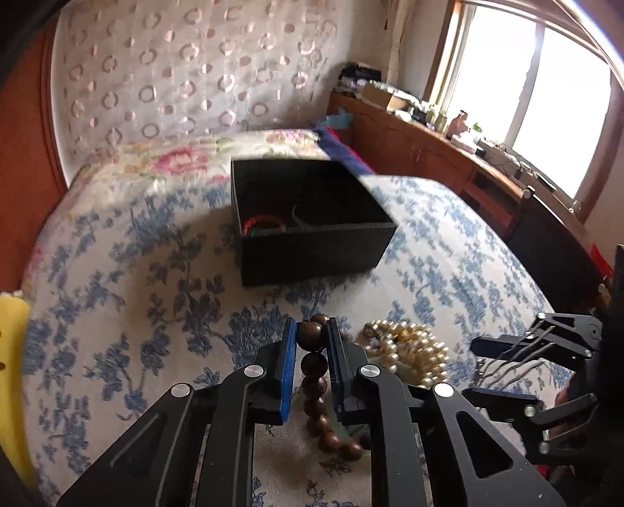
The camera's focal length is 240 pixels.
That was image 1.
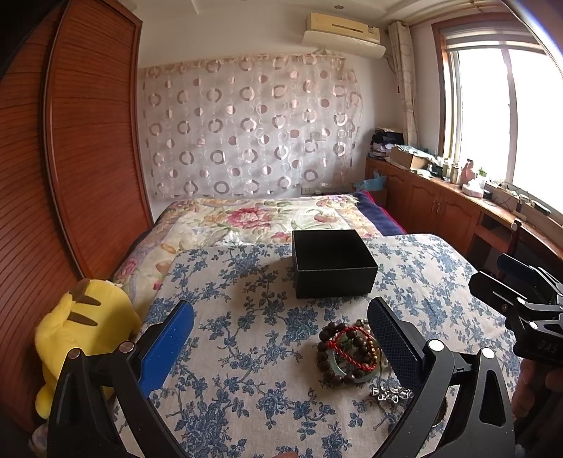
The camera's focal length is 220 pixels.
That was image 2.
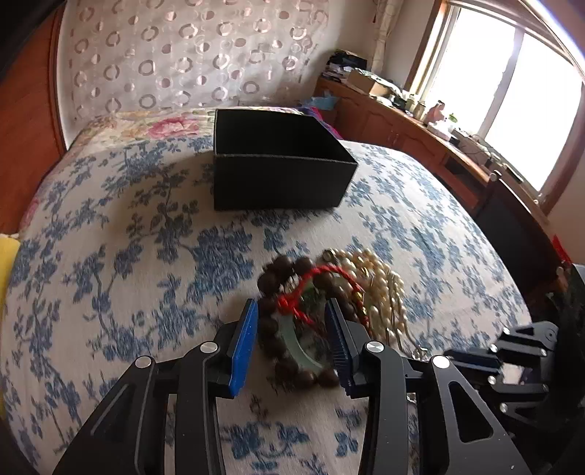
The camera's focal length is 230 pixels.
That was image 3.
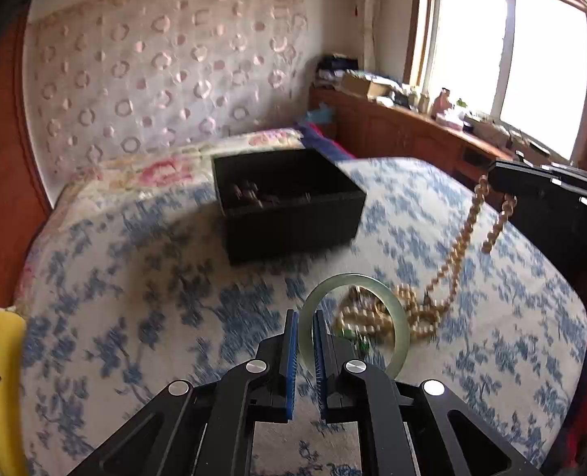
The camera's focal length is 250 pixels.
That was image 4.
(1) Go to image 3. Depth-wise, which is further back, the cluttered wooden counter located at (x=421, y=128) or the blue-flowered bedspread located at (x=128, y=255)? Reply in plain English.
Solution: The cluttered wooden counter lies farther out.
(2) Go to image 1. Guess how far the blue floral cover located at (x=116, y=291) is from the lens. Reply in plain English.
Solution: The camera is 15.6cm from the blue floral cover located at (x=116, y=291).
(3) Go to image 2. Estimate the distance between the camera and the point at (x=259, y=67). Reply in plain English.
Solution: Around 157.8cm.
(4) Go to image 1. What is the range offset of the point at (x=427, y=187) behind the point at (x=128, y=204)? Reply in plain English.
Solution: About 17.4cm.
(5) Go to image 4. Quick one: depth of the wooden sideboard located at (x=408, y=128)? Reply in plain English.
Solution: The depth is 130.8cm.
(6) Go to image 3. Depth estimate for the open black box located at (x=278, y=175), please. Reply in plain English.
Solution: Close to 17.5cm.
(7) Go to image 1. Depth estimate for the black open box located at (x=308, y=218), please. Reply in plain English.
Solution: The depth is 25.8cm.
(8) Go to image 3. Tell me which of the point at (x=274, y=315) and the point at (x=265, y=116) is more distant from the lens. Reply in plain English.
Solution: Looks like the point at (x=265, y=116).
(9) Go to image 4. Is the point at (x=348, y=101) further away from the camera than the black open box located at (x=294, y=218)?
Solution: yes
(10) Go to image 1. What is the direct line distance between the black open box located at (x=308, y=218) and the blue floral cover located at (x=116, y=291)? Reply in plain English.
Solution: Just about 20.8cm.
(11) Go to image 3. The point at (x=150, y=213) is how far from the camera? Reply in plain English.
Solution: That's 17.1cm.
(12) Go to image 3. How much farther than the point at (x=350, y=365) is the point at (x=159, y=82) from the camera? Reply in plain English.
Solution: by 114.7cm
